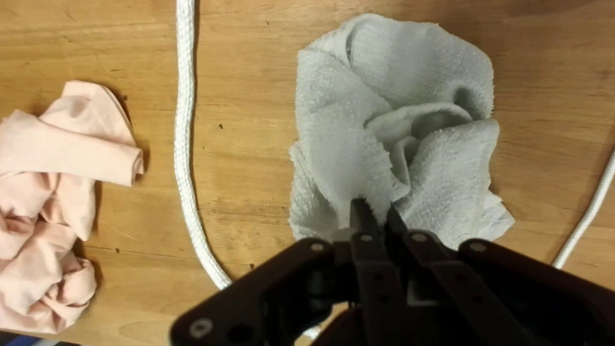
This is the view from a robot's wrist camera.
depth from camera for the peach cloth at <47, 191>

34.8 centimetres from the camera.

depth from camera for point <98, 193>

36.3 centimetres from the camera.

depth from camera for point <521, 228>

29.1 centimetres from the camera.

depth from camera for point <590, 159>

26.3 centimetres from the camera.

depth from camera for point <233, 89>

29.8 centimetres from the camera.

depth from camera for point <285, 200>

32.4 centimetres from the camera.

